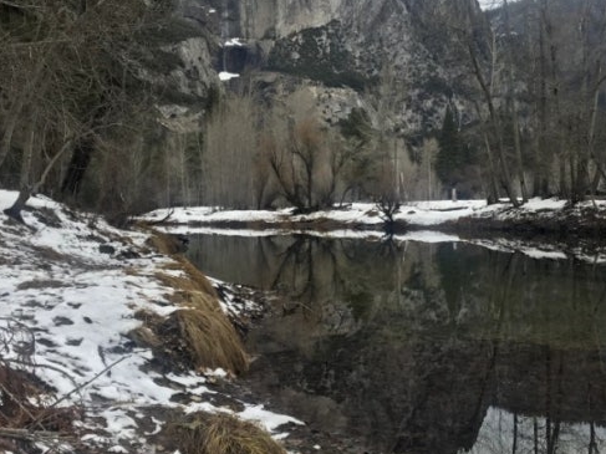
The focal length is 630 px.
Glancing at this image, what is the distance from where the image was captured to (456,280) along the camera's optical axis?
15288mm

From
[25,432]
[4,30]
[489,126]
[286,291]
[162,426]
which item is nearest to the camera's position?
[25,432]

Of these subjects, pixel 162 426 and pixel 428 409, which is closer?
pixel 162 426

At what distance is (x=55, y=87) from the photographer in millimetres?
11953

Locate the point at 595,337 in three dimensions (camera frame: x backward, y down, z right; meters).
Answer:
(-8.68, 1.57, 4.13)

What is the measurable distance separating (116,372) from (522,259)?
52.0 feet

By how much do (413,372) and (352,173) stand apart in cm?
5005

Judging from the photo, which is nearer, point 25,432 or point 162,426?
point 25,432

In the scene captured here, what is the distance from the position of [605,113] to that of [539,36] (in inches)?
197

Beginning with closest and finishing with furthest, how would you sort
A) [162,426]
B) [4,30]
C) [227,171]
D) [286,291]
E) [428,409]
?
[162,426], [428,409], [4,30], [286,291], [227,171]

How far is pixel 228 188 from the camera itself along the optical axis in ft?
190

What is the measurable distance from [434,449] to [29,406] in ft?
10.2

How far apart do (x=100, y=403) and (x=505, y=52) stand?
101ft

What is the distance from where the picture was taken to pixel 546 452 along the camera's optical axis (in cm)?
501

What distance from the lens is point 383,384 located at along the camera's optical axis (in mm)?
6969

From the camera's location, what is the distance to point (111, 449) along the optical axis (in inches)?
158

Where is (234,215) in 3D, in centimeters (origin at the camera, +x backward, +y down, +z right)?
(-5054, -91, -535)

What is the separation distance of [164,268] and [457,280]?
8.13 metres

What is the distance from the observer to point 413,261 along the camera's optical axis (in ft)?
66.7

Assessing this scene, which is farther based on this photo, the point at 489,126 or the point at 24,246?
the point at 489,126

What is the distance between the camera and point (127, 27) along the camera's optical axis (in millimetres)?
10360

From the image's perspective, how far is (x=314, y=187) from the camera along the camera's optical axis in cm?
4726

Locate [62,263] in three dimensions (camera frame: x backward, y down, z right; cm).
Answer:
(-1004, 54, -366)
